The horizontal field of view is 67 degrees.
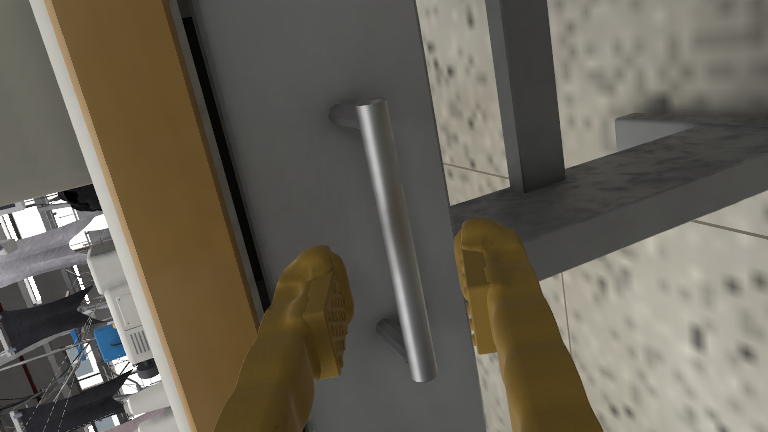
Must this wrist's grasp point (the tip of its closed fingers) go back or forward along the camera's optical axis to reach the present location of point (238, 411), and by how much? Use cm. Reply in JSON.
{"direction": "back", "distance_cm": 6.7}

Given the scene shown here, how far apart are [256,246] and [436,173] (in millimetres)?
76

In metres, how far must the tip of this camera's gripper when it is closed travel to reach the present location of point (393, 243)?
0.020

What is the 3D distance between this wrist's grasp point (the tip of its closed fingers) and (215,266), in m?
0.067

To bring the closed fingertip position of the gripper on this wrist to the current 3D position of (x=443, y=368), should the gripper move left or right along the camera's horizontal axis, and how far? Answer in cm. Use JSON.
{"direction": "right", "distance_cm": 2.0}

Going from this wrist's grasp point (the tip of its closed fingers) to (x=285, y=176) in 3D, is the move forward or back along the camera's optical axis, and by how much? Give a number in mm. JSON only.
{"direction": "forward", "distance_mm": 38}

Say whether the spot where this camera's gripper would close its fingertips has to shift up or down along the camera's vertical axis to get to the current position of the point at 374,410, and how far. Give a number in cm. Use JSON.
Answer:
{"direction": "down", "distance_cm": 6.4}

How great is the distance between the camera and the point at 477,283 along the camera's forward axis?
13.5cm

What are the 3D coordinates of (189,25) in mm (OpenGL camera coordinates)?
(-149, 146, -448)

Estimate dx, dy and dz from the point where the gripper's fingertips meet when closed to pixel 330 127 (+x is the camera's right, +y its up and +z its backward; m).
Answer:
(-0.025, 0.050, -0.041)

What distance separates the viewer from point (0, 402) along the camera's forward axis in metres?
9.398

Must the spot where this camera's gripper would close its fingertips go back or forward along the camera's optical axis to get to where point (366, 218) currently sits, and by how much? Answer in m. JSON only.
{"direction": "forward", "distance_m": 0.054}

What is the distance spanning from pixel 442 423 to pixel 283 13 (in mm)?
183

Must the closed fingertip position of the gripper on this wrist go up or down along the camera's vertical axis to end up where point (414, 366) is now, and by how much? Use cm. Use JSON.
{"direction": "down", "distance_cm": 3.5}

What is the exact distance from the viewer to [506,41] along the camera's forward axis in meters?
0.614

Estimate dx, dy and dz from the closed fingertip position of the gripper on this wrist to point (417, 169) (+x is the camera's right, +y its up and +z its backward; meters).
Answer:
(0.008, 0.036, -0.058)

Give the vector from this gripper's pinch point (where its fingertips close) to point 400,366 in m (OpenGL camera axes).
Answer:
(0.001, -0.046, -0.073)

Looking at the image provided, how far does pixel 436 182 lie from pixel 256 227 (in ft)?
0.242

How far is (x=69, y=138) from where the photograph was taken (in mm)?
321

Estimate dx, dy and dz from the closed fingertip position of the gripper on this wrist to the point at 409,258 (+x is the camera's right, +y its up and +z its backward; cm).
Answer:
(0.3, 0.4, -2.0)
